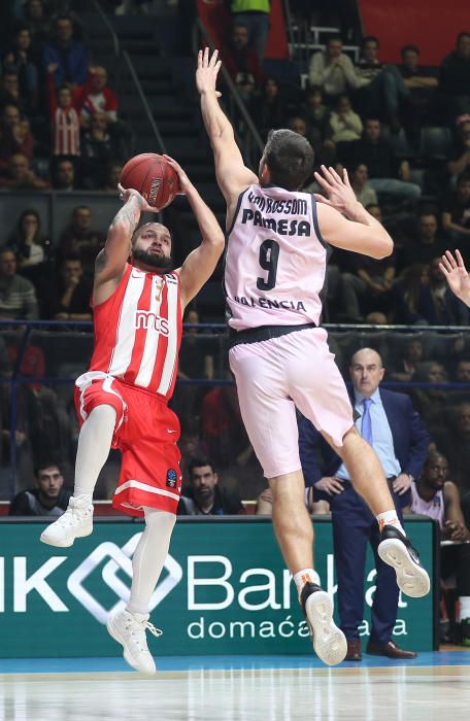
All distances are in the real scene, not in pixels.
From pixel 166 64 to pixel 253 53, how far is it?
51.0 inches

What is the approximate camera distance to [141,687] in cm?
941

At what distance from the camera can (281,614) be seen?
38.9 feet

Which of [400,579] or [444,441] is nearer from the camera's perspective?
[400,579]

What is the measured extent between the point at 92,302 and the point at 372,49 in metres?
13.3

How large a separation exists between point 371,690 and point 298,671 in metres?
1.50

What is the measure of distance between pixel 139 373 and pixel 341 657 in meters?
2.13

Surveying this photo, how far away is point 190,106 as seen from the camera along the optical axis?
2062cm

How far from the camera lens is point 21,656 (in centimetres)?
1152

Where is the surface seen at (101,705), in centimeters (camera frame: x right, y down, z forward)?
(-73, 188, 849)

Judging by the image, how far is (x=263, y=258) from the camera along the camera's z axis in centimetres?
834

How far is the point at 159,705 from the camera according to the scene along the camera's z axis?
8414mm

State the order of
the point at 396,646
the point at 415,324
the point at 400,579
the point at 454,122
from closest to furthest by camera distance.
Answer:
1. the point at 400,579
2. the point at 396,646
3. the point at 415,324
4. the point at 454,122

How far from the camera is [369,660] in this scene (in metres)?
11.3

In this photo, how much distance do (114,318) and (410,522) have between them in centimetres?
407

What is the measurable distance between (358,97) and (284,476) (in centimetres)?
1321

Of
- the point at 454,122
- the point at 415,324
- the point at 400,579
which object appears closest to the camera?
the point at 400,579

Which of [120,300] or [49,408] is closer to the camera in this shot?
[120,300]

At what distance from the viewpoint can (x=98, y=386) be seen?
29.0 ft

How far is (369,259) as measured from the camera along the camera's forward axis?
706 inches

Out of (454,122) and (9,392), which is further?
(454,122)

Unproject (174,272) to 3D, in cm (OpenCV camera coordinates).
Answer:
(-37, -54, 948)

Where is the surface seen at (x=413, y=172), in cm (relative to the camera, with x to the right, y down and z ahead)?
(234, -246, 2034)
